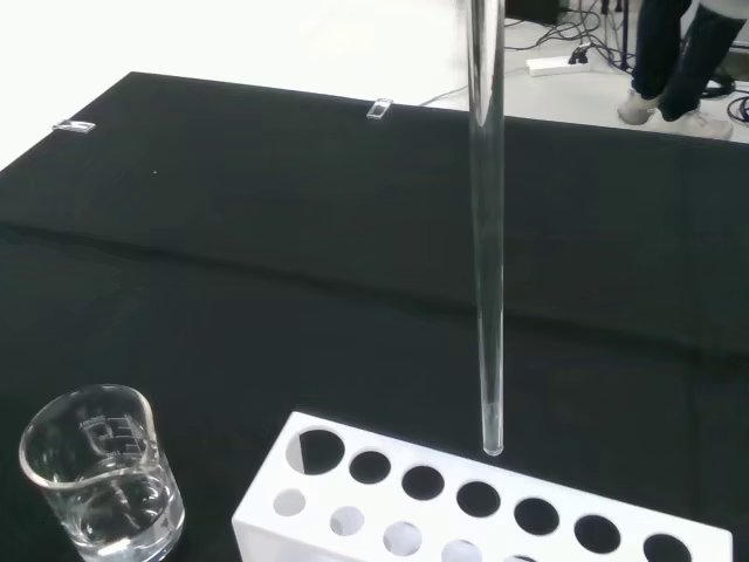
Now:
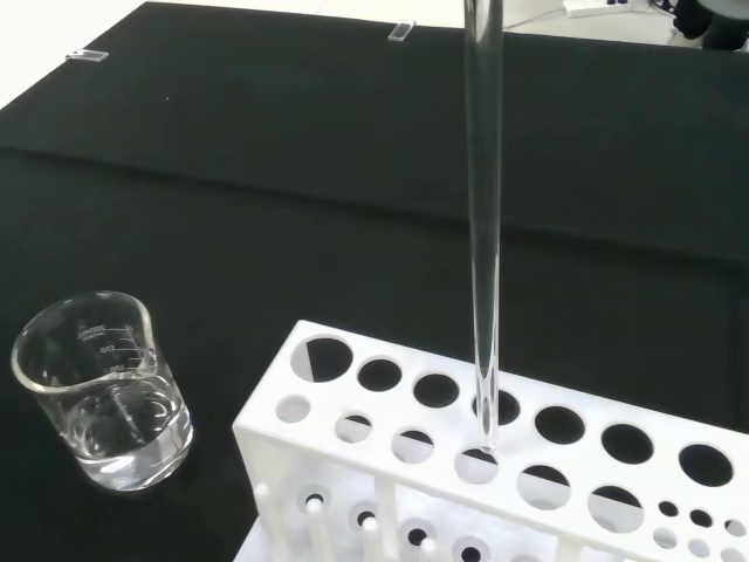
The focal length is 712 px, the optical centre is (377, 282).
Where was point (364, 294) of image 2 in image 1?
[348, 373]
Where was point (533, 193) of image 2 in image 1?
[505, 273]
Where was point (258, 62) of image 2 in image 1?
[242, 137]
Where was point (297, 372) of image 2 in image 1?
[292, 465]
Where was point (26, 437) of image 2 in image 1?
[22, 520]
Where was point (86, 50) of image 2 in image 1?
[72, 121]
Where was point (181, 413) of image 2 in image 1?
[174, 497]
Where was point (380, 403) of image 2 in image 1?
[371, 495]
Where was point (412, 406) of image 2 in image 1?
[401, 499]
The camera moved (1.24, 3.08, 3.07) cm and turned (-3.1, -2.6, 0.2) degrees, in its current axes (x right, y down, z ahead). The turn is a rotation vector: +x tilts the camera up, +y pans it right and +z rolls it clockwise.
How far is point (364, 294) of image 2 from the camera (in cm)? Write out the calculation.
Same point in image 1: (348, 373)
Lens distortion: small
With the camera's turn undone = (348, 373) rotated by (3.1, 2.6, -0.2) degrees = (381, 334)
Disparity in y = 334 - 294 = 40 px
Pixels from centre = 334 - 282 = 52 px
Depth = (focal length * move down - pixels from centre * move ahead) / disparity = (712 * 3.08 - 52 * 3.07) / 40 = (2192.96 - 159.64) / 40 = 2033.32 / 40 = 50.8 cm
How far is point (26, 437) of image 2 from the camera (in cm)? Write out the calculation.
Same point in image 1: (22, 520)
Lens distortion: small
With the camera's turn undone = (22, 520) rotated by (3.1, 2.6, -0.2) degrees = (68, 475)
Disparity in x = 68 - 26 = 42 px
Pixels from centre = 68 - 377 = -309 px
Depth = (focal length * move right - pixels from centre * move ahead) / disparity = (712 * 1.24 - (-309) * 3.07) / 42 = (882.88 - (-948.63)) / 42 = 1831.51 / 42 = 43.6 cm
